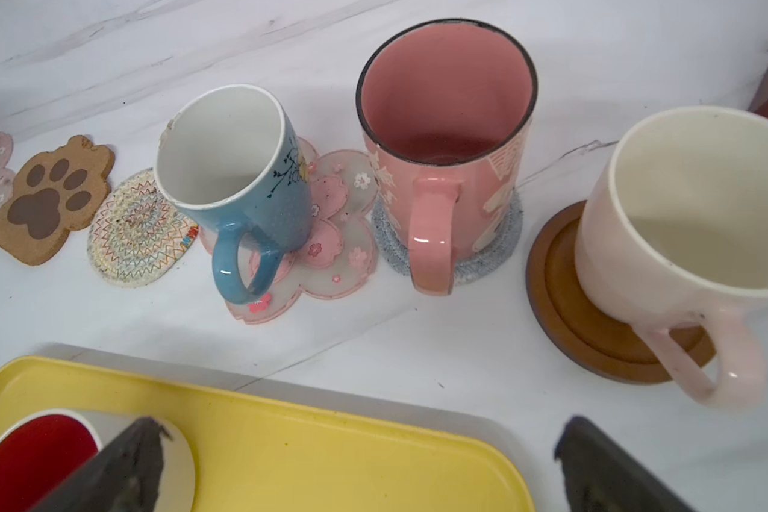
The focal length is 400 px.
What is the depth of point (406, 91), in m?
0.24
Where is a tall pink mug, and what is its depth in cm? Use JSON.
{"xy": [445, 95], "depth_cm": 25.5}
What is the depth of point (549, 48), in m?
0.35
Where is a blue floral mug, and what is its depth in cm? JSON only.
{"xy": [228, 165], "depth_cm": 28.9}
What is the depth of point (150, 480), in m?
0.09
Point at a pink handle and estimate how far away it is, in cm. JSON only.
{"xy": [433, 190], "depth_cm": 18.2}
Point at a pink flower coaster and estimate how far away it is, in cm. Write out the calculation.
Pixel: (329, 268)
Edges: (292, 304), (360, 151)
Size in pixels = sqrt((360 - 292)^2 + (304 - 151)^2) = 167 px
Real size: about 12.8 cm
Depth = focal length * real size / size in pixels = 400 * 12.8 / 167 = 30.7 cm
